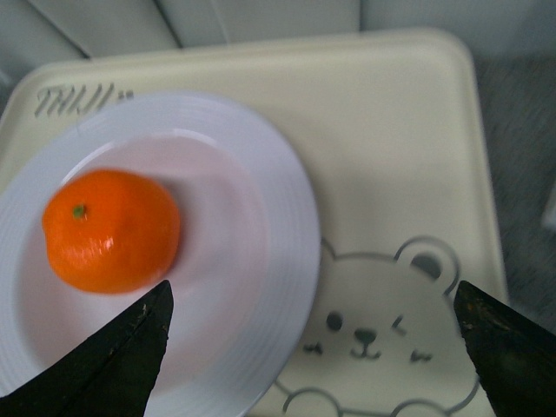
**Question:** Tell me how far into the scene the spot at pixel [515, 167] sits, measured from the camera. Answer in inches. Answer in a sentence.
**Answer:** The camera is separated from the spot at pixel [515, 167] by 7.9 in.

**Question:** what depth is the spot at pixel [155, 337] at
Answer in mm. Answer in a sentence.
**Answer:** The spot at pixel [155, 337] has a depth from the camera of 90 mm.

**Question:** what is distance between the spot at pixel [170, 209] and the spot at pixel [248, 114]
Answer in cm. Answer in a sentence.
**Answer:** Measured point to point, the spot at pixel [170, 209] and the spot at pixel [248, 114] are 7.7 cm apart.

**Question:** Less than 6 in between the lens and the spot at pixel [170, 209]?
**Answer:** no

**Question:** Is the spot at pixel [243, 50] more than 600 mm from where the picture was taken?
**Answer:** no

